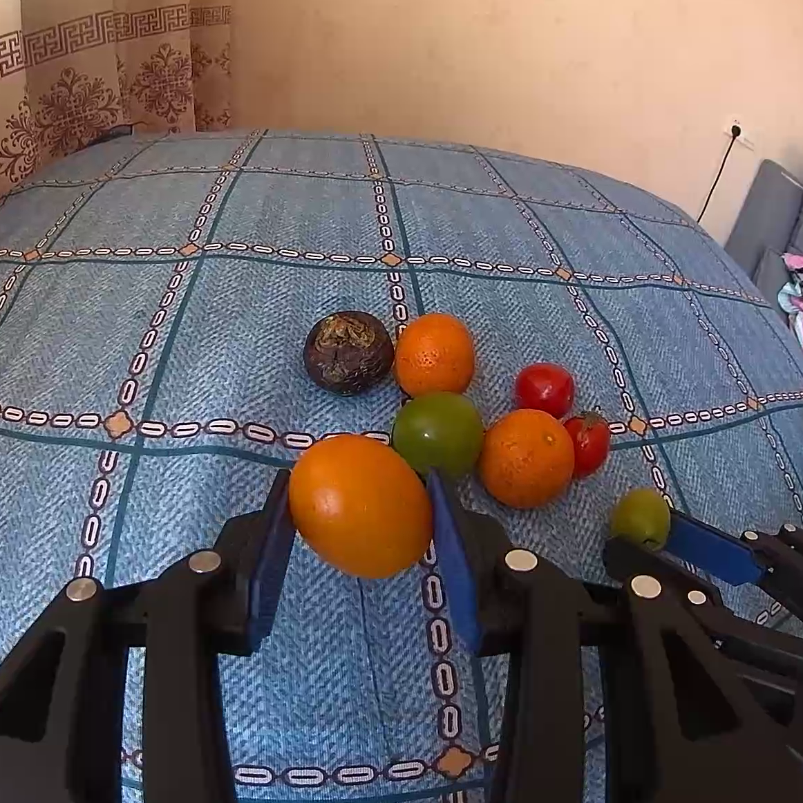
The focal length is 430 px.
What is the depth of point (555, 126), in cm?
93.0
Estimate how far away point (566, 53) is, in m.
0.77
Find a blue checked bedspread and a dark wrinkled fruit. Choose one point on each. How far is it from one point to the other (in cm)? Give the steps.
Blue checked bedspread: at (158, 329), depth ≈ 19.7 cm
Dark wrinkled fruit: at (347, 350), depth ≈ 17.8 cm
Gap in the image plane ≈ 9.8 cm
Depth gap = 19.7 - 17.8 = 1.9 cm
Distance = √(gap in the image plane² + depth gap²) = √(9.8² + 1.9²) = 10.0 cm
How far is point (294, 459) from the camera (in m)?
0.17
